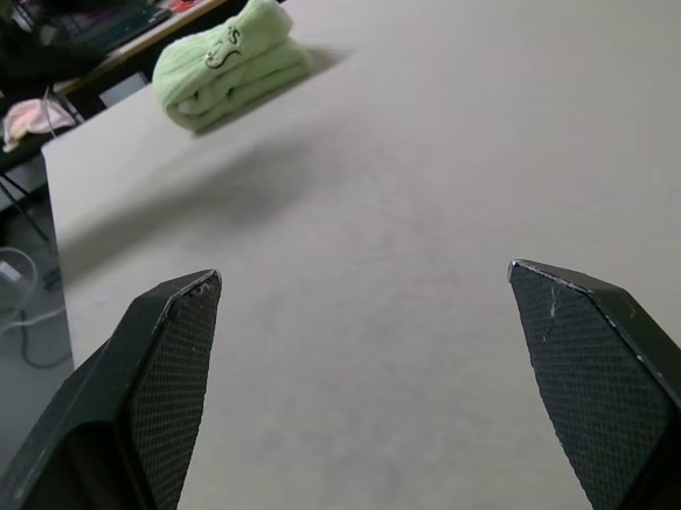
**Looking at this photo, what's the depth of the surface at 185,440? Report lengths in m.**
Approx. 0.077 m.

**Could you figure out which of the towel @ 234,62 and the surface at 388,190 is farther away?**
The towel @ 234,62.

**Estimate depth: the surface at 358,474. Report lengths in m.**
Approx. 0.157 m.

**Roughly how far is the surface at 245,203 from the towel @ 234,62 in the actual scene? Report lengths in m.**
Approx. 0.190 m.

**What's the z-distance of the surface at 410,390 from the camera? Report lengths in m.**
Approx. 0.173 m.

